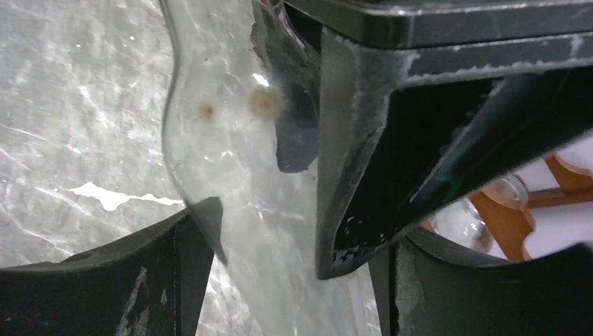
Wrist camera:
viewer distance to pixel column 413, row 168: 3.0 inches
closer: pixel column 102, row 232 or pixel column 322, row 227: pixel column 322, row 227
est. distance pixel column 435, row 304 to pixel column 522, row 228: 11.2 inches
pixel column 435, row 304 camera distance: 2.7 inches
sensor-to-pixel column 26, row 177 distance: 8.5 inches
